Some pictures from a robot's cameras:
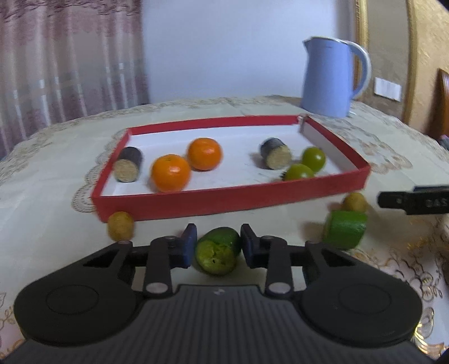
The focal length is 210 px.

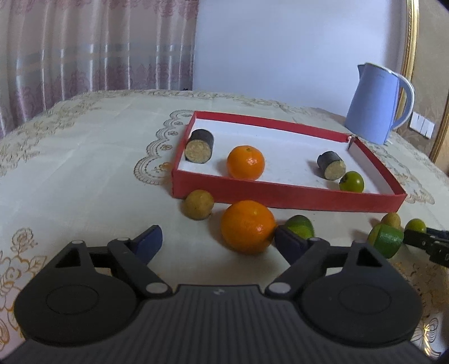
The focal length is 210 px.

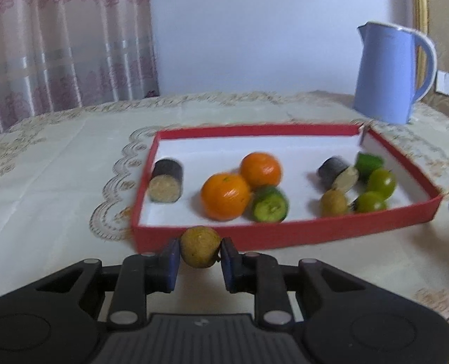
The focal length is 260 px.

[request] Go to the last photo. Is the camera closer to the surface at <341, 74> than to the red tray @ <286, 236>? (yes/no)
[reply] no
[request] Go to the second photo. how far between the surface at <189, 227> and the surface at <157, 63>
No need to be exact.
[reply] 45 inches
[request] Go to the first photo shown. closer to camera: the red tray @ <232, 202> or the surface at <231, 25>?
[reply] the red tray @ <232, 202>
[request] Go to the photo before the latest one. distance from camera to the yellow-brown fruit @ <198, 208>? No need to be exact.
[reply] 7 inches
